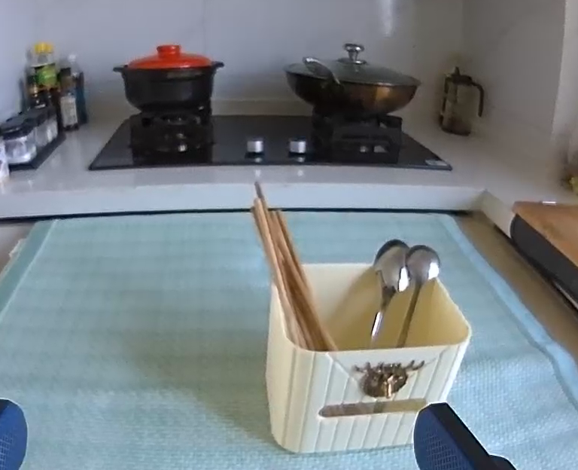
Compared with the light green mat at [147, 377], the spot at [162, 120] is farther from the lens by 534 millimeters.
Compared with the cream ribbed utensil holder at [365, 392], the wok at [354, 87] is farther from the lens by 581 millimeters.
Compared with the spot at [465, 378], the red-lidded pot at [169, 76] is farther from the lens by 437 millimeters.
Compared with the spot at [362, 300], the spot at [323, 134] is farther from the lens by 628 millimeters.
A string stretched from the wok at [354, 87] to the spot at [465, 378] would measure 650 millimeters.
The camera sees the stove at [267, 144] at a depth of 1013 millimeters.
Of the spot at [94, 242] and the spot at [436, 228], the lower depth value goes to the spot at [94, 242].
